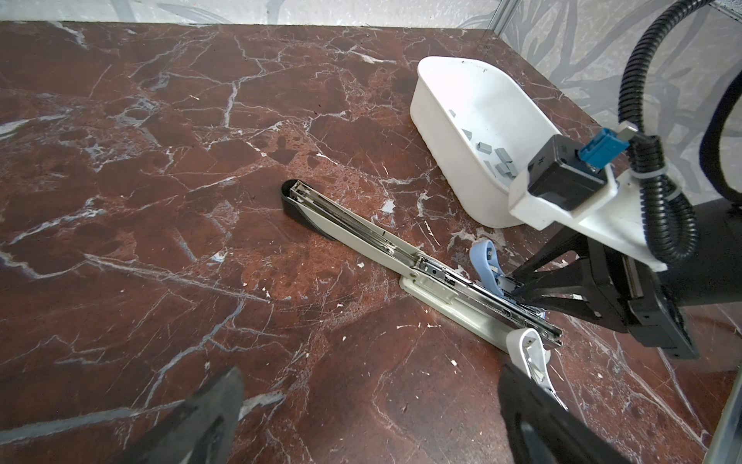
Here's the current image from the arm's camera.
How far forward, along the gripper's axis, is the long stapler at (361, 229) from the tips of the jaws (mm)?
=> 154 millimeters
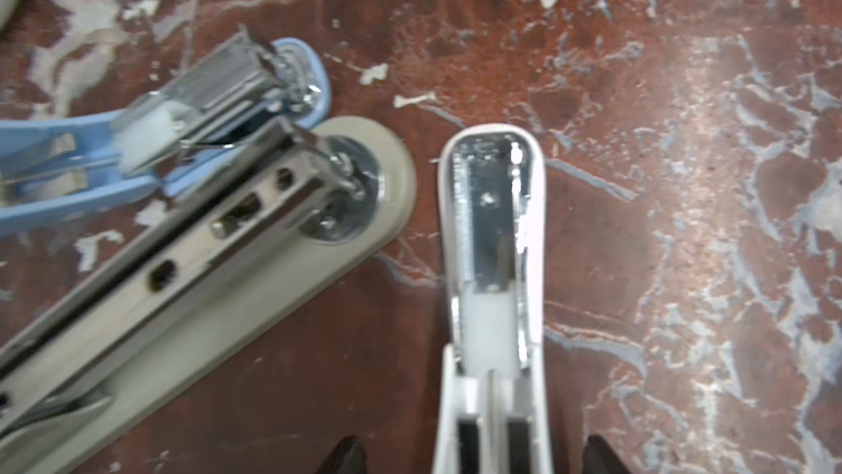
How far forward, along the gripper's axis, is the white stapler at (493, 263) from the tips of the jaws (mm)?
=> 35 millimeters
